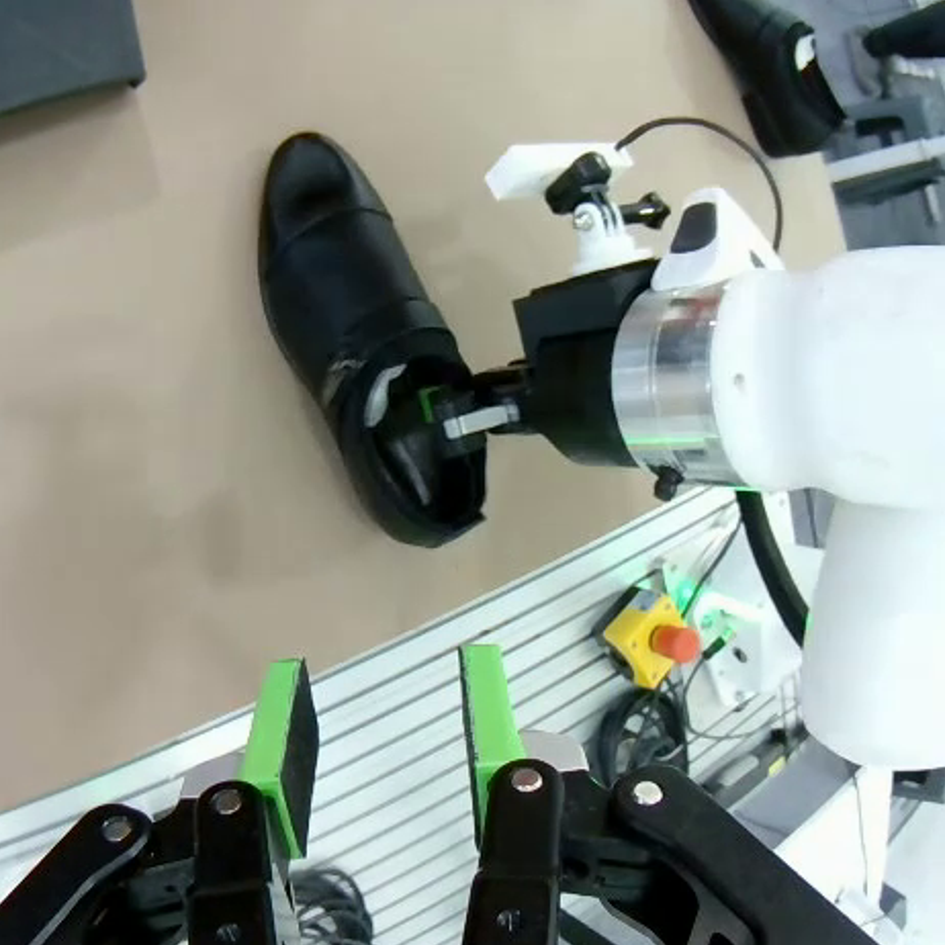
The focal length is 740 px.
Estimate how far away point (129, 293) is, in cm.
43.3
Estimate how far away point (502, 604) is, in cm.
71.1
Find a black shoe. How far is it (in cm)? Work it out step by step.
Position in the image: (350, 318)
Endpoints: (300, 376), (432, 306)
Size in the image = sqrt((432 - 300)**2 + (376 - 306)**2) = 149 px
Actual size ~ 9.3 cm
Depth = focal length * actual size / size in the image = 740 * 9.3 / 149 = 46.2 cm
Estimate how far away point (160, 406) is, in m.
0.447
